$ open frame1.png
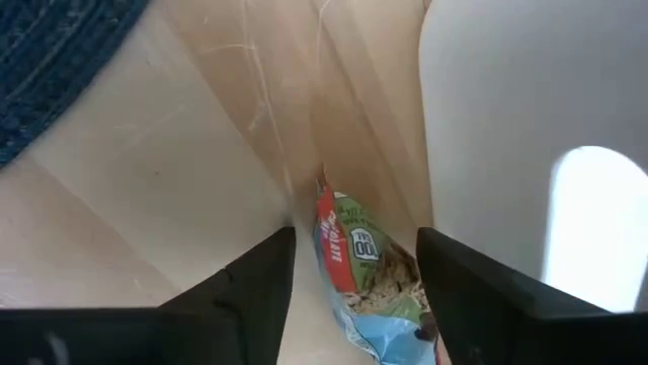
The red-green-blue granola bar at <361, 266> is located 9 mm from the end effector's fingertips.
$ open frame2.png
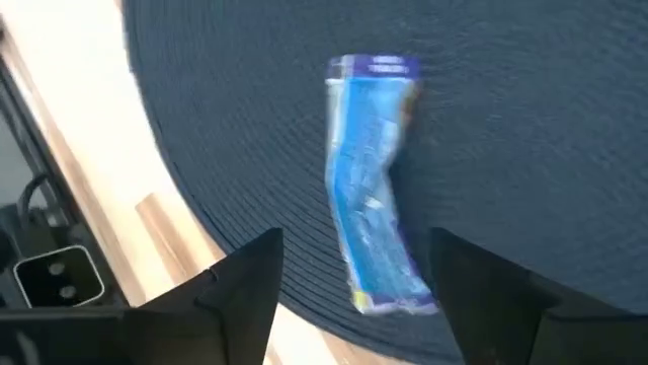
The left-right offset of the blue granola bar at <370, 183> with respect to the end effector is 10 mm to the right.
